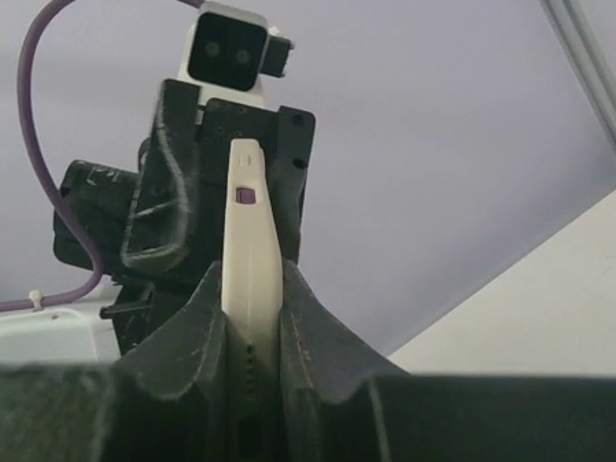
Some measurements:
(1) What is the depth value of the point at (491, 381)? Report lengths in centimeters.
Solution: 3.5 centimeters from the camera.
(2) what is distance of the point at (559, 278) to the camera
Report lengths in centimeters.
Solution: I'd estimate 68.3 centimeters.
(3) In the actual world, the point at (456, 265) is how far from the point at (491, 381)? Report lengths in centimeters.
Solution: Just about 82.1 centimeters.
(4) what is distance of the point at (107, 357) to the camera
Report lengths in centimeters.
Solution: That's 35.0 centimeters.
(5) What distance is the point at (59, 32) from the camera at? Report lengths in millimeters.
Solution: Roughly 618 millimeters.
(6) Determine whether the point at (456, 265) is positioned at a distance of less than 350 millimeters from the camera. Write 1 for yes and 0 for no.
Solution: 0
